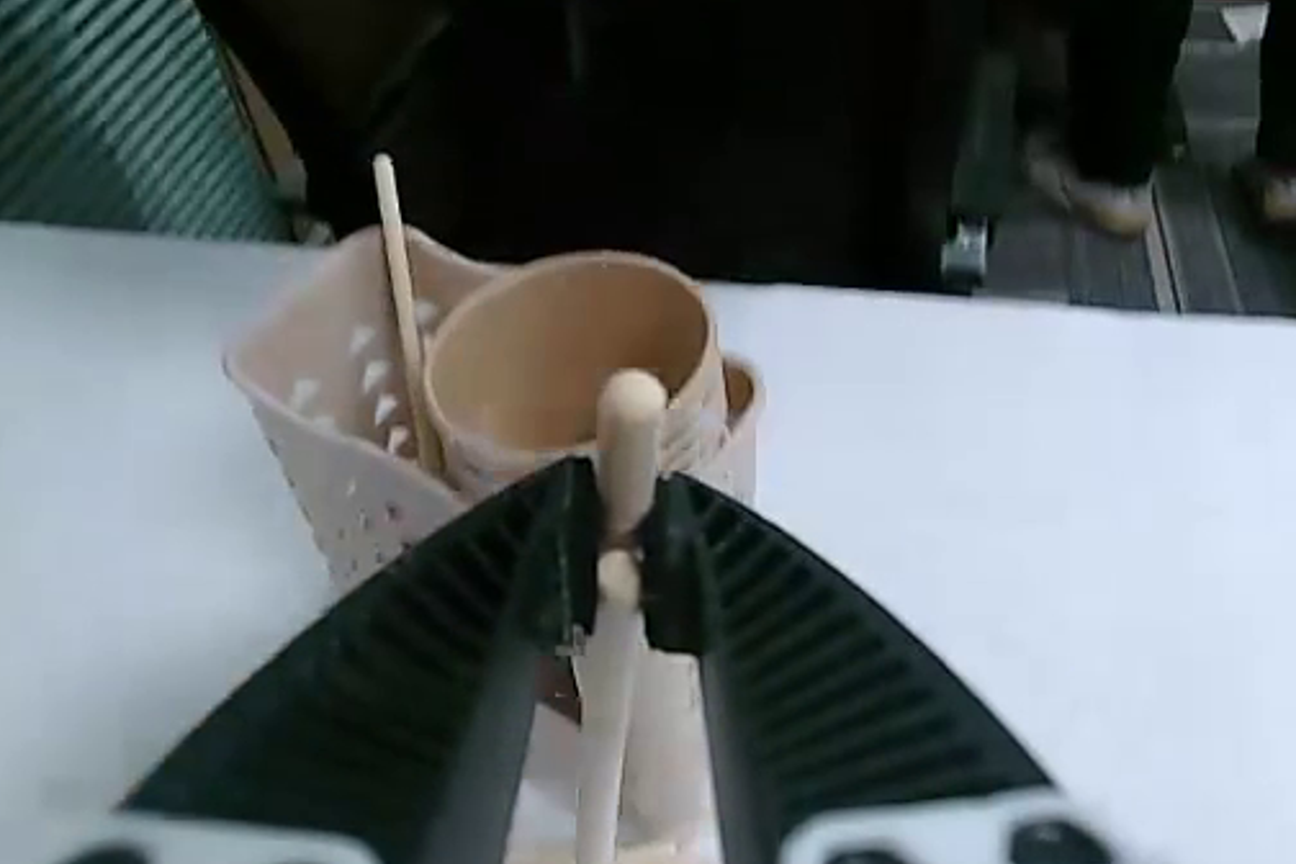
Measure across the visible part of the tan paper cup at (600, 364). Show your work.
Physical size ≈ 7.4 cm
Edges: (425, 388), (715, 349)
Apparent size = √((715 − 425)² + (388 − 349)²) = 293 px
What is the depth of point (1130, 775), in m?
0.38
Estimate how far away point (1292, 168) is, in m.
1.67
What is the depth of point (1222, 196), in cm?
179.3
